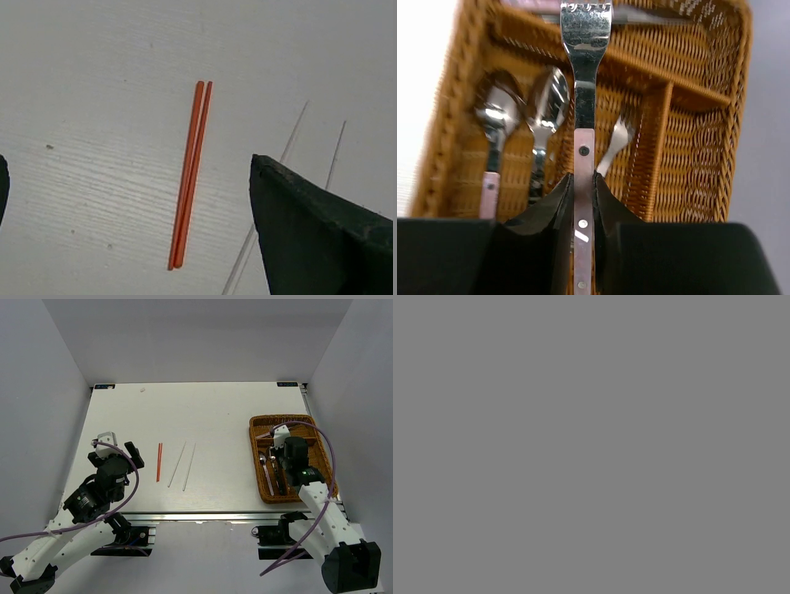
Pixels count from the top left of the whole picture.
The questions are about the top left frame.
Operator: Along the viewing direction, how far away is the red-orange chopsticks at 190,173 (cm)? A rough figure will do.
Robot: Close to 42 centimeters.
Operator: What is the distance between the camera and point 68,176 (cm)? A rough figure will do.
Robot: I'd estimate 39 centimeters.
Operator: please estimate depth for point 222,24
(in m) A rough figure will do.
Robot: It's about 0.48 meters away.
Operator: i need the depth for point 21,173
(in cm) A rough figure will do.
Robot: That's 38 centimeters.
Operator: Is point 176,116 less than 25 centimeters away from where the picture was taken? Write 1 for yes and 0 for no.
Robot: 0
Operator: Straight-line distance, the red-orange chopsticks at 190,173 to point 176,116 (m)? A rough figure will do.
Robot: Straight line: 0.06 meters.
